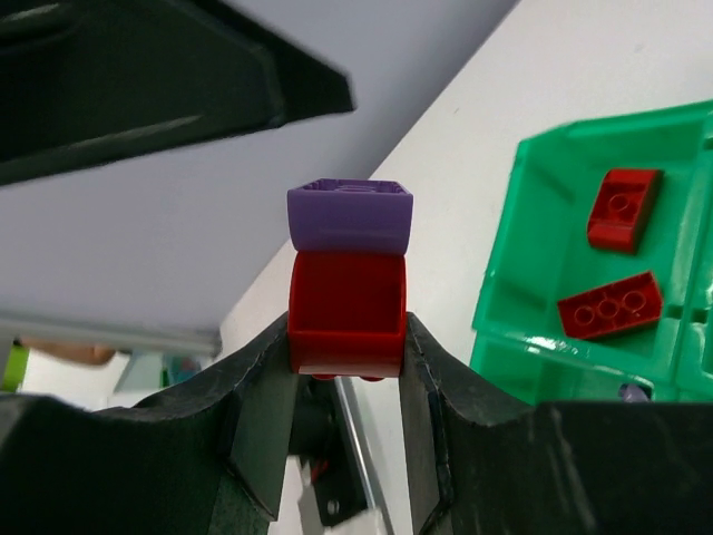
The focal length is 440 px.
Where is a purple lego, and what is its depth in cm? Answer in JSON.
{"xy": [351, 217], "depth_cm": 11.2}
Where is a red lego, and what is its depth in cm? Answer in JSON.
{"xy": [345, 312], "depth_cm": 12.1}
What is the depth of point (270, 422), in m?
0.099
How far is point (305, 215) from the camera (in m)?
0.112
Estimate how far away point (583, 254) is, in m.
0.332
